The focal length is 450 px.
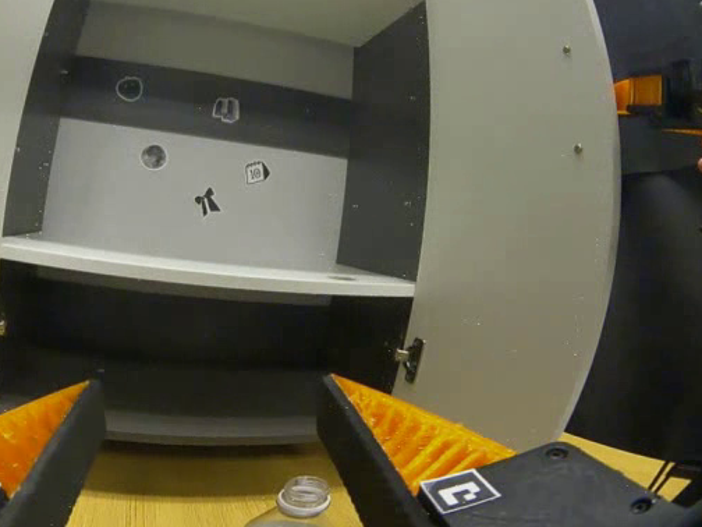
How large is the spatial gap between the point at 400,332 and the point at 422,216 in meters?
0.161

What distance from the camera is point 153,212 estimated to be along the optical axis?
62.5 cm

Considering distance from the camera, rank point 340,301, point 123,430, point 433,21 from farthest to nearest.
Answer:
1. point 340,301
2. point 433,21
3. point 123,430

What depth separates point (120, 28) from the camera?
1.766 ft

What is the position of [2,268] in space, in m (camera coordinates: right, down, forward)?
(-0.322, 0.020, 0.327)

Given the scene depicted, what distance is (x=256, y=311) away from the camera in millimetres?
705

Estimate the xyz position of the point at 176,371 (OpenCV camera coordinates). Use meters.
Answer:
(-0.244, 0.189, 0.606)

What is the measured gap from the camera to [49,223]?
553 millimetres

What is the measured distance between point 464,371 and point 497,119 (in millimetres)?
284

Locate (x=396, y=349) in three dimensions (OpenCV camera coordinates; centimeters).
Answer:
(6.0, 12.1, 54.8)

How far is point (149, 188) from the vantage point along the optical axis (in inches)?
24.19

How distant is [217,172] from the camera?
2.152 ft

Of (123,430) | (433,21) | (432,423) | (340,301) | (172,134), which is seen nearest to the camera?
(432,423)

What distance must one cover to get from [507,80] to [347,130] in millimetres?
386

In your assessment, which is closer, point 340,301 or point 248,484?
point 248,484

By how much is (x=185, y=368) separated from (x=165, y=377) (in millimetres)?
54

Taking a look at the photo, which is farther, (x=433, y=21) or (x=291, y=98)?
(x=291, y=98)

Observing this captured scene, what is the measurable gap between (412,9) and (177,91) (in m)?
0.396

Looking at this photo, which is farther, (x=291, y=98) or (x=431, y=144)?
(x=291, y=98)

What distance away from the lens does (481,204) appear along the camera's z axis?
445 mm

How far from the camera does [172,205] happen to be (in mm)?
635

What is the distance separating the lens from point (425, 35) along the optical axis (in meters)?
0.527

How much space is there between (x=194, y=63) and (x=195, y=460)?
0.708m
